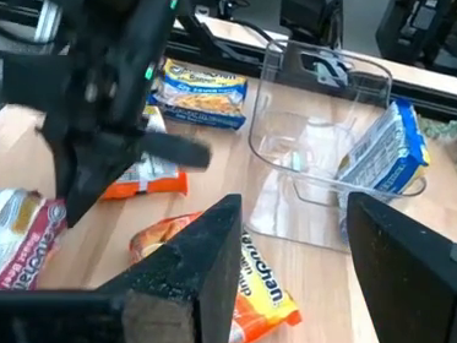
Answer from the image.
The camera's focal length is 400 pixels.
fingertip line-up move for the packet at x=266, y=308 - 0.00 m to the left; 0.18 m down
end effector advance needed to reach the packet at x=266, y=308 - 0.15 m
